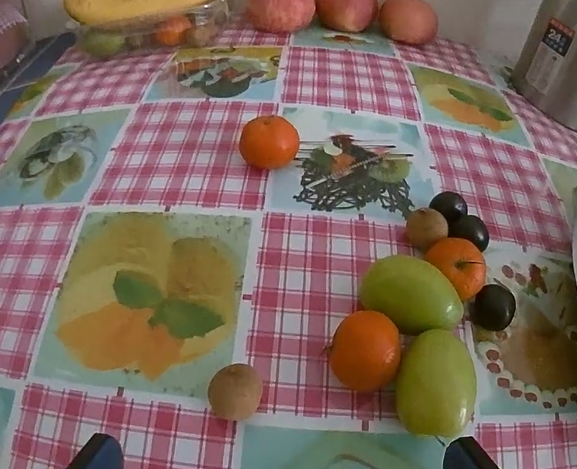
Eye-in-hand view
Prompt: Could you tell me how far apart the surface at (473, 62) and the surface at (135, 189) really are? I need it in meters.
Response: Straight line: 0.497 meters.

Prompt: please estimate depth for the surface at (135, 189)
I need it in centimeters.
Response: The camera is 27.5 centimeters from the surface at (135, 189).

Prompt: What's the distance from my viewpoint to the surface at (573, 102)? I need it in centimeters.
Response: It's roughly 41.1 centimeters from the lens.

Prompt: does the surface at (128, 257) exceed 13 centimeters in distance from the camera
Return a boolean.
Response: true

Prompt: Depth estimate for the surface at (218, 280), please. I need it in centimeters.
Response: It's about 23.7 centimeters away.

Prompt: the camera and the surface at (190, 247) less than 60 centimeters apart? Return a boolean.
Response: true

